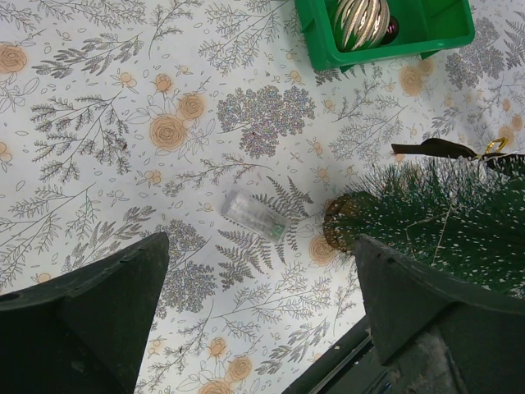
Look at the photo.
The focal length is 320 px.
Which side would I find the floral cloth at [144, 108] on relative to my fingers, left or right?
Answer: left
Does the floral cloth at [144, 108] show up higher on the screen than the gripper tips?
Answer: yes
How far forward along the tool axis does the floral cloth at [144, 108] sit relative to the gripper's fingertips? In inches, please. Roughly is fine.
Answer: roughly 9 inches
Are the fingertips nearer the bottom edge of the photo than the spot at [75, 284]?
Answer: no
